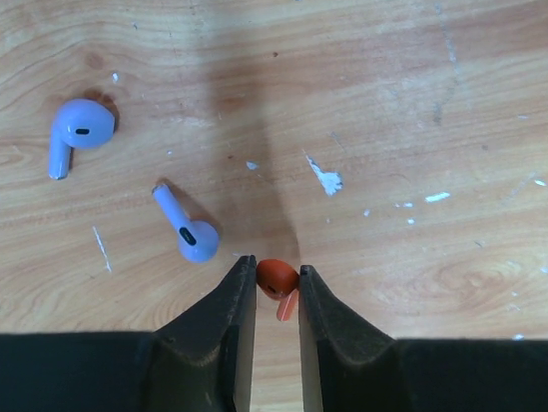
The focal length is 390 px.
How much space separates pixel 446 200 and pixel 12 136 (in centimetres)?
15.6

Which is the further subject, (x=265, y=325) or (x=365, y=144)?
(x=265, y=325)

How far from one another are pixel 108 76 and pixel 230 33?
0.133 feet

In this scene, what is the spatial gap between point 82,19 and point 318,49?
7.0 centimetres

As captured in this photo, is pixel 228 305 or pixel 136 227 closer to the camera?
pixel 228 305

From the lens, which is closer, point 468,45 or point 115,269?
point 468,45

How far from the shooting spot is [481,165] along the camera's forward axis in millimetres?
139

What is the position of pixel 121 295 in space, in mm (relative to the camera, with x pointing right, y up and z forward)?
(-67, -39, 169)

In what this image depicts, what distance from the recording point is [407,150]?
136mm

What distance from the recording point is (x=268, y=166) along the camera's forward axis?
0.14 m

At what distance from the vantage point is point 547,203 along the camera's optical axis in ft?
0.48

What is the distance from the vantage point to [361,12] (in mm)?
114

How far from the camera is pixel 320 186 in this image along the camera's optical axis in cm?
14.3

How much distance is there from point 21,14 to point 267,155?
83 mm

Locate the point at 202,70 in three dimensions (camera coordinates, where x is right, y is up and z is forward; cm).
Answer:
(-2.2, 4.2, 12.2)

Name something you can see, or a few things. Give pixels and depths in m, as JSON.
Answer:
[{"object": "small orange earbud", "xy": [276, 278], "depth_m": 0.138}]

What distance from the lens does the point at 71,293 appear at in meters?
0.17

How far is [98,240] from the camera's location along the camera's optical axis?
154 millimetres
